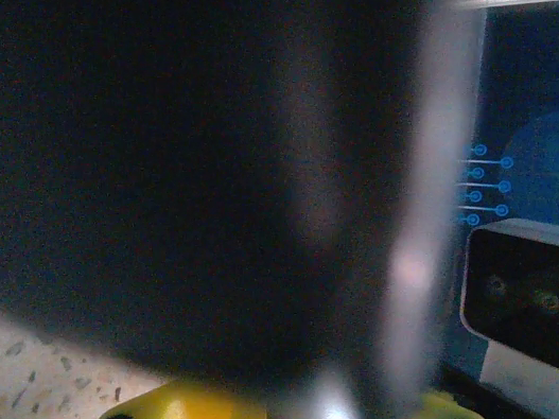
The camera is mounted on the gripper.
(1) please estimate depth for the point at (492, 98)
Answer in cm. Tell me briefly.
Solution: About 65.1 cm.
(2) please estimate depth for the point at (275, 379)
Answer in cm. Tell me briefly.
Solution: About 6.9 cm.
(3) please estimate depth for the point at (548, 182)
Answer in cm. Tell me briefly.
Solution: About 60.5 cm.
